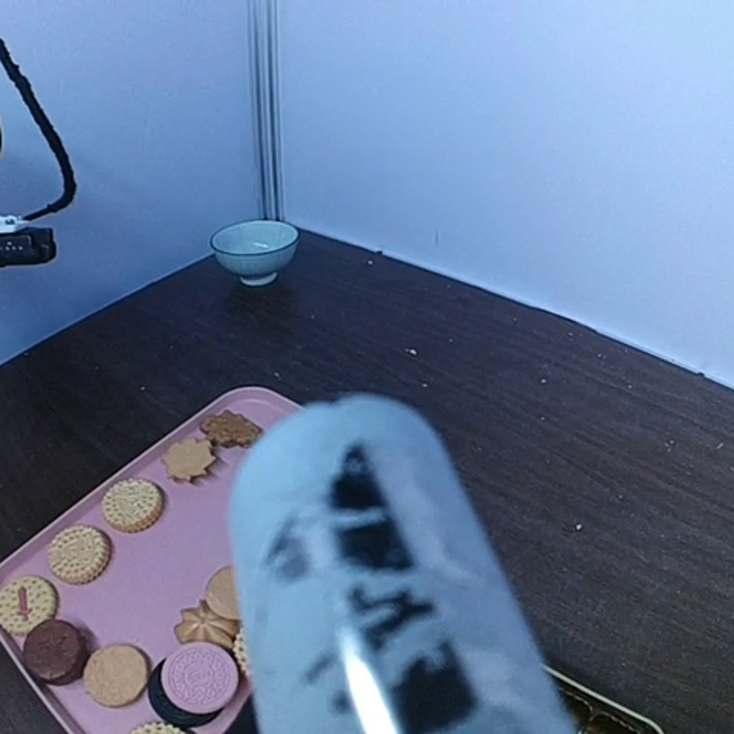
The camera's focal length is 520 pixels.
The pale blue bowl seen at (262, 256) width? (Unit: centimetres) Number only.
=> 9.8
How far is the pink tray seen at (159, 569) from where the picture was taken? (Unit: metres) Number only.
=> 0.319
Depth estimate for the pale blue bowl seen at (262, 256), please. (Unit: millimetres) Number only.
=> 599
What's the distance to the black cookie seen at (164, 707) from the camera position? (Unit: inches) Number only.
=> 9.1
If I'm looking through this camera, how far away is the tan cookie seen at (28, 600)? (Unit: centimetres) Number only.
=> 27.7
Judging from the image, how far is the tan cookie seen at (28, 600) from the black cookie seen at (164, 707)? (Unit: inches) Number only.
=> 5.2
